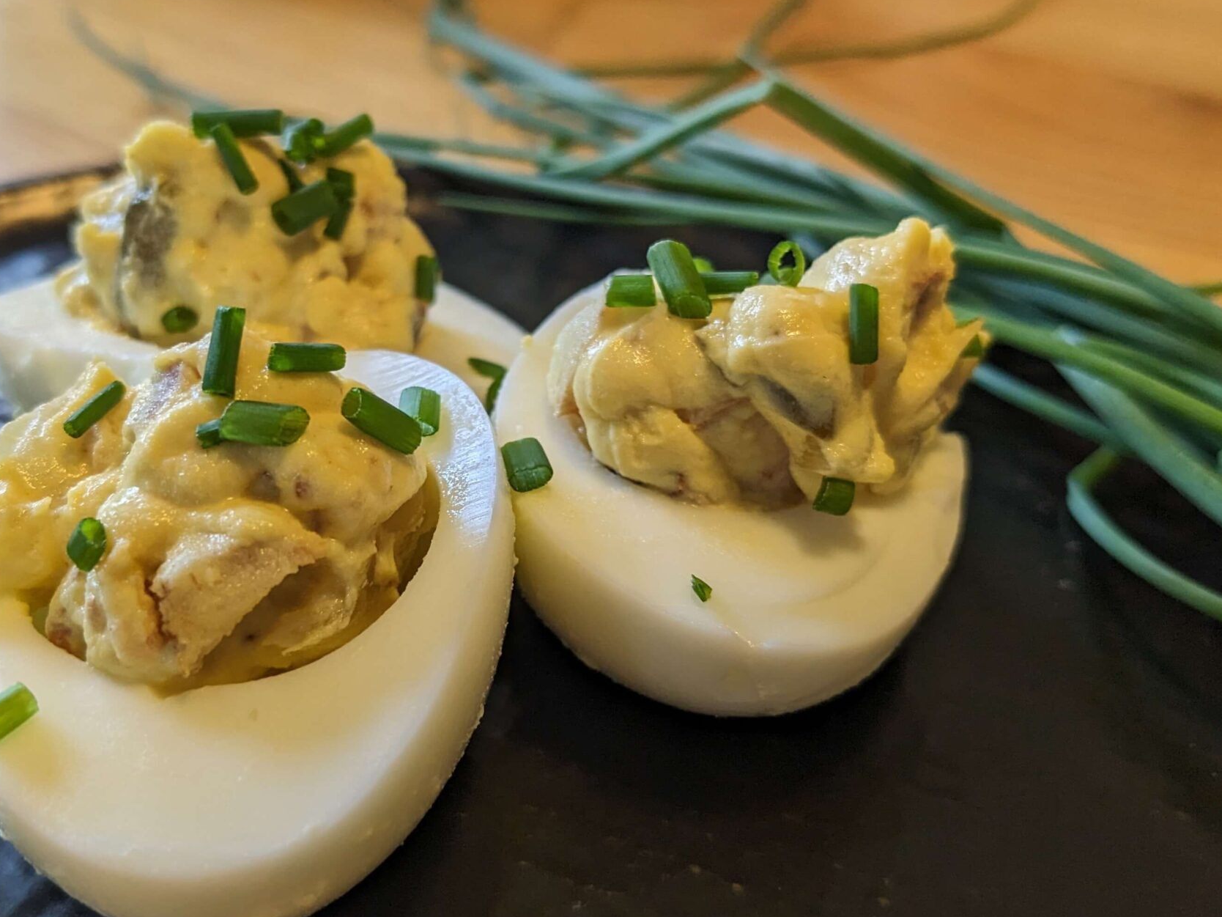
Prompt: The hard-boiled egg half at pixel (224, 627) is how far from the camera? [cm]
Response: About 9.2 cm.

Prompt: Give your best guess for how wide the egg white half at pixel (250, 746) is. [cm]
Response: About 4.0 cm.

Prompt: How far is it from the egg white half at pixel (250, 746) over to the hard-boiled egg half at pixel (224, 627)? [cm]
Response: About 0.9 cm.

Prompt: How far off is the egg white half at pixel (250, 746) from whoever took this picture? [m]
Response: About 0.093 m.

